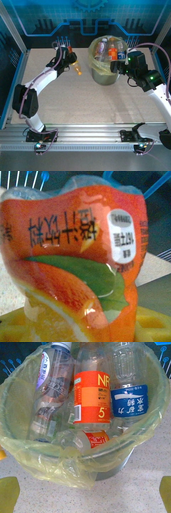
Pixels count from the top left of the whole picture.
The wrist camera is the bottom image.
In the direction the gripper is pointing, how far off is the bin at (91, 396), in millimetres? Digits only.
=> 140
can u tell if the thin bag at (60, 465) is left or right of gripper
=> left
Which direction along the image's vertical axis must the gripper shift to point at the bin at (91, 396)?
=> up
